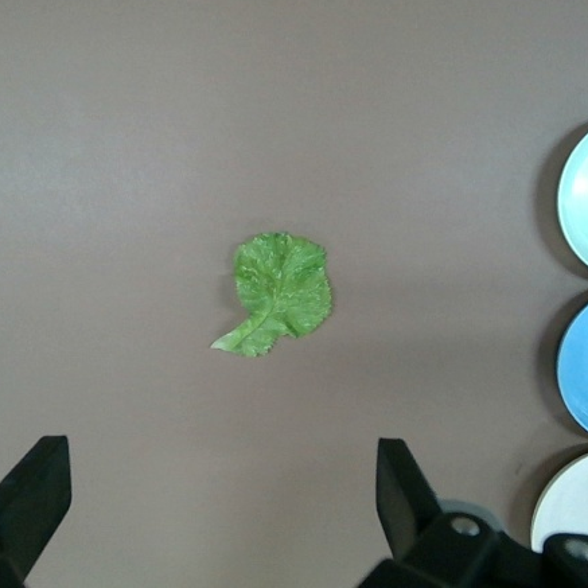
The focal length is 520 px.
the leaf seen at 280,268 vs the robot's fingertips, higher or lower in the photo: Higher.
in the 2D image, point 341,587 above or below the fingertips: Below.
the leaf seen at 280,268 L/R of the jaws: Right.
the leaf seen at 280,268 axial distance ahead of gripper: 17.6 inches.
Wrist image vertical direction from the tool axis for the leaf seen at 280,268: Up.
